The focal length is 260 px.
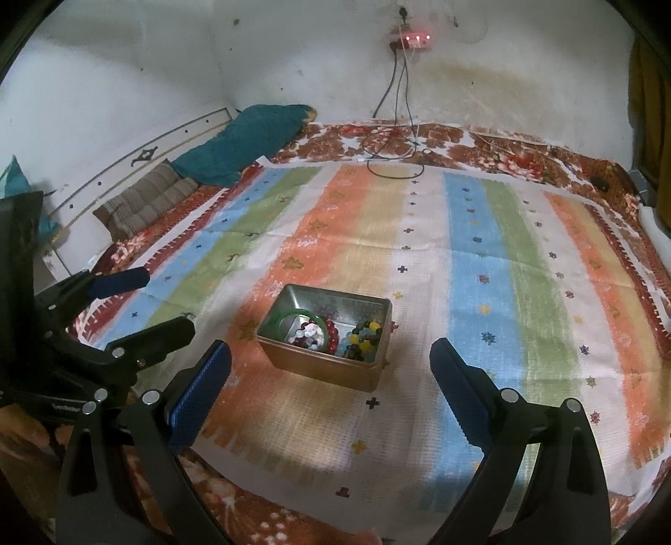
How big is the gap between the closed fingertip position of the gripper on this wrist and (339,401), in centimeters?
17.8

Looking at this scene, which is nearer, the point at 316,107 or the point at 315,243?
the point at 315,243

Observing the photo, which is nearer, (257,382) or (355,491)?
(355,491)

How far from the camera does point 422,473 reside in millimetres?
187

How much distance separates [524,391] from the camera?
0.756 ft

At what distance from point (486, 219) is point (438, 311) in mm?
298

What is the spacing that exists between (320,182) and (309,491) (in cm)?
69.6

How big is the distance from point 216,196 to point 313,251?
1.603ft

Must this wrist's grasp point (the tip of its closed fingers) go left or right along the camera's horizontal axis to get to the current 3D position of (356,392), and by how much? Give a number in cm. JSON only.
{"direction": "right", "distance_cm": 2.4}

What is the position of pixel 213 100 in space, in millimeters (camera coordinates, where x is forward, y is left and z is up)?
(995, 621, 890)

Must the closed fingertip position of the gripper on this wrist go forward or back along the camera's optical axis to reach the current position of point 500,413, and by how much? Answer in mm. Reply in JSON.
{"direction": "back", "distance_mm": 69}

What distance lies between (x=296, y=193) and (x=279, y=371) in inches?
19.49

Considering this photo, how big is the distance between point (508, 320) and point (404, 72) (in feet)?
3.26

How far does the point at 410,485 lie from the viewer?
18.0 cm

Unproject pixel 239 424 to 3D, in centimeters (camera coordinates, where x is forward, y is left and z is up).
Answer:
(24.8, 11.1, -17.5)

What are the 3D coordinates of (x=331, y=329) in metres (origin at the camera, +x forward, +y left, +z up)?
(0.344, 0.004, -0.075)

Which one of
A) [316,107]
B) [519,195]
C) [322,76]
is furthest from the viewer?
[316,107]

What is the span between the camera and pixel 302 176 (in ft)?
2.47

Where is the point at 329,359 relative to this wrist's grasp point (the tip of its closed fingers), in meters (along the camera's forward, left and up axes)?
(0.120, 0.006, -0.048)

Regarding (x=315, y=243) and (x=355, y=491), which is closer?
(x=355, y=491)

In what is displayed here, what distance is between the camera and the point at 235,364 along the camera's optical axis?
1.029 feet

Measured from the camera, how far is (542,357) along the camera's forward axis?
25.5 centimetres

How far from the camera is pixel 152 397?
0.208ft

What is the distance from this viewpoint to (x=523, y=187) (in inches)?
23.52

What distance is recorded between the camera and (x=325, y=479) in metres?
0.20

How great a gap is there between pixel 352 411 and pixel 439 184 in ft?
1.98

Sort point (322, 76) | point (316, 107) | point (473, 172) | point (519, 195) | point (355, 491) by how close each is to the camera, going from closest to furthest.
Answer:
1. point (355, 491)
2. point (519, 195)
3. point (473, 172)
4. point (322, 76)
5. point (316, 107)
